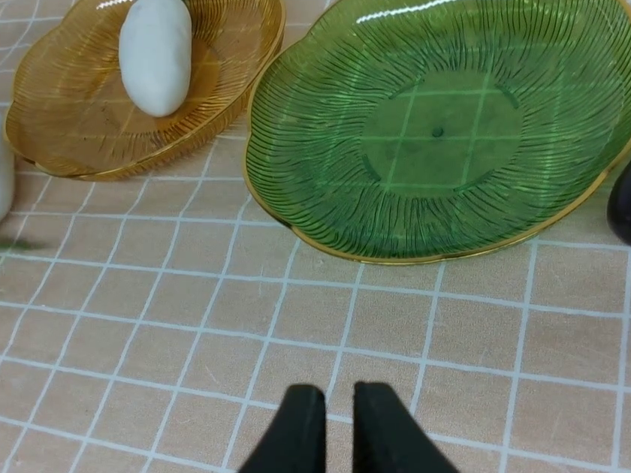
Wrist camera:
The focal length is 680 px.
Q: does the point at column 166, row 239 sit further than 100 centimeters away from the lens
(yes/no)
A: no
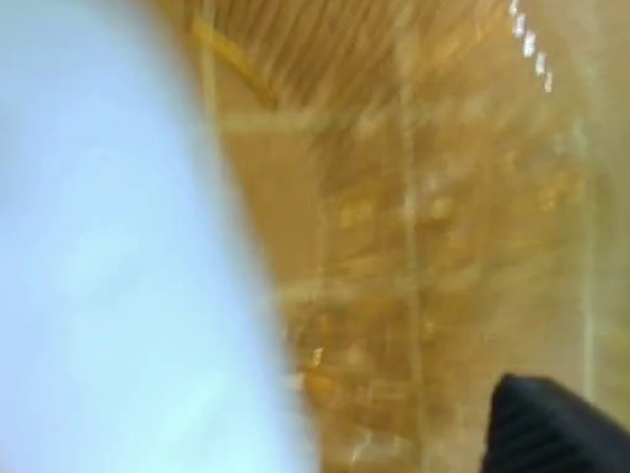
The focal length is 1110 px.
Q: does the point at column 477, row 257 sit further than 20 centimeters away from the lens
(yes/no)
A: yes
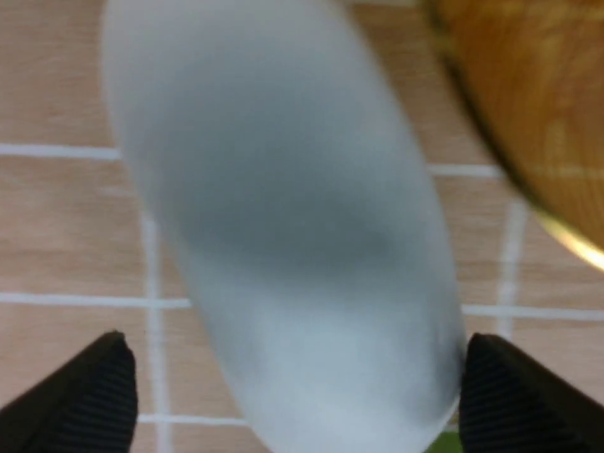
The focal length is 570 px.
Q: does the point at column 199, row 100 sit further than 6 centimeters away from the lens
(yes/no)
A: yes
